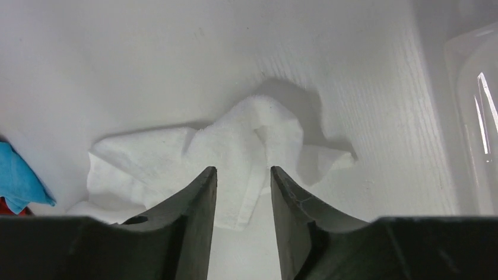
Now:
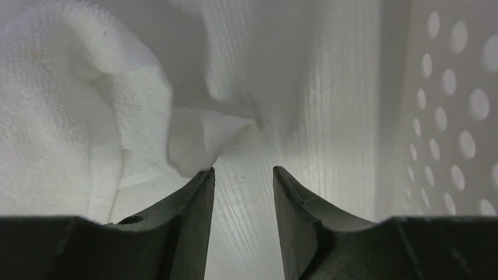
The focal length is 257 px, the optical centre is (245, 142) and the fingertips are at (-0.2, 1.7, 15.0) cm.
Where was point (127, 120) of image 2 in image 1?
[272, 151]
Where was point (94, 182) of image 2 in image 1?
[248, 188]
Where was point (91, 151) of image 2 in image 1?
[251, 167]
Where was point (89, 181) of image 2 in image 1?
[246, 187]
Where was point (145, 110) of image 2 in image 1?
[283, 144]
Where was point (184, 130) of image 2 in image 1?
[307, 158]
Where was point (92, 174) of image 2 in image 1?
[248, 182]
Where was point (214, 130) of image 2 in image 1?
[324, 158]
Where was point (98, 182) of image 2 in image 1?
[250, 188]
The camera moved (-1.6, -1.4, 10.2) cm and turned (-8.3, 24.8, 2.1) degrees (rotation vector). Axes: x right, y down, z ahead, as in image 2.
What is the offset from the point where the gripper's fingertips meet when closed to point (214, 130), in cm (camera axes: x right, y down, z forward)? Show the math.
In image 1: (324, 158)
Lens distortion: small, but the shift is too small to rely on once the turn is undone
Depth by eye ≈ 14.8 cm
Right of the camera = (x - centre x) · depth / focal length = (214 - 245) · 14.8 / 257 = -1.8 cm
Down from the camera = (y - centre y) · depth / focal length = (130 - 142) · 14.8 / 257 = -0.7 cm
From the fingertips = (right, down, depth) - fingertips = (-1.8, -0.7, 14.8) - (-0.2, 1.7, 15.0) = (-1.6, -2.4, -0.2) cm
Between the fingers? no
